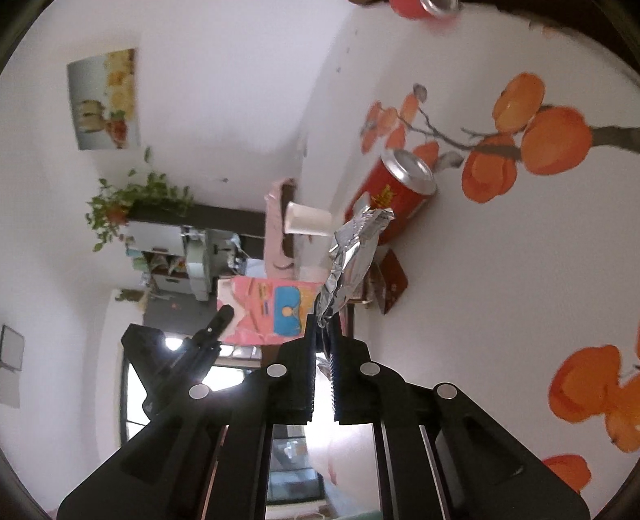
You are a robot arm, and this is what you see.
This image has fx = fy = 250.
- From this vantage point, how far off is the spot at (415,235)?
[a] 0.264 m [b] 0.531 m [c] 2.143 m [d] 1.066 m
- [a]
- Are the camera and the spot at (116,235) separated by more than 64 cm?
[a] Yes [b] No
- [a]
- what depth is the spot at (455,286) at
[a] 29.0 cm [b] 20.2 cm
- [b]
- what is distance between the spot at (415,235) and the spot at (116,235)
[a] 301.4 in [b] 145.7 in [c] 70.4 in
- [c]
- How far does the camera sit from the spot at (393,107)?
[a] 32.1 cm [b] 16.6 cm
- [a]
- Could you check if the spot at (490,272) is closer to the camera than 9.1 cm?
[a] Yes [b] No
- [b]
